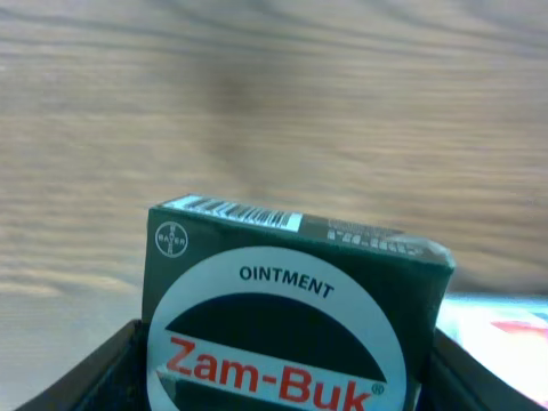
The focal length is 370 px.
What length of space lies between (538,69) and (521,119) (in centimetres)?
5.3

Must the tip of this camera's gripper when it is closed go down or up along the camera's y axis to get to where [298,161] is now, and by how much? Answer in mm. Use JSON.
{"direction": "up", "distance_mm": 71}

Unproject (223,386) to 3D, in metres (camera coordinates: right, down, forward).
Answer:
(-0.011, 0.038, 0.077)

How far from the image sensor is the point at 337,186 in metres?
0.318

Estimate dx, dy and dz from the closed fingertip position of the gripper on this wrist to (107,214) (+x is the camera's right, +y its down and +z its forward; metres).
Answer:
(-0.132, -0.027, 0.202)

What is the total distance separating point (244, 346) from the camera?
2.95 inches

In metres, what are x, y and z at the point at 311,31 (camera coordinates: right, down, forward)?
(0.032, -0.154, 0.328)

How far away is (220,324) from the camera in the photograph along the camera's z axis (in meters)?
0.075

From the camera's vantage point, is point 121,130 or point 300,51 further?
point 300,51

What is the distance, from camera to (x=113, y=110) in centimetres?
30.5

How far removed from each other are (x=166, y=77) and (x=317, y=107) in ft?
0.433

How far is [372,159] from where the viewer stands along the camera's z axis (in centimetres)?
32.4

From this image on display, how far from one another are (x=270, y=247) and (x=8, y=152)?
31.3cm

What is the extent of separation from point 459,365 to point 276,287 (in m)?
0.037

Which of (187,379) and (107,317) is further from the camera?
(107,317)

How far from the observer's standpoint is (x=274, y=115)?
1.044 ft

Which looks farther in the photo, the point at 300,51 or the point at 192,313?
the point at 300,51

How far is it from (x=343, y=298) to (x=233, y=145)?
255mm

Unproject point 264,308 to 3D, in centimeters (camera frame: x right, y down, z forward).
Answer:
(-0.2, 2.0, 7.4)

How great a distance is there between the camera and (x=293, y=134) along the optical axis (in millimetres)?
318

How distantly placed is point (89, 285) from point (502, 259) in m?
0.350

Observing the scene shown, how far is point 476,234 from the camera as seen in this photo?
1.075 ft

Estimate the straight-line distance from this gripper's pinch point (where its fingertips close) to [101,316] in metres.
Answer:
0.242

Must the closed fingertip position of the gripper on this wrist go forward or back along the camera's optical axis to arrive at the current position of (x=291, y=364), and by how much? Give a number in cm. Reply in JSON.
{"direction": "back", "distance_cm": 2.1}

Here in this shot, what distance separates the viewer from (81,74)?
0.999 feet
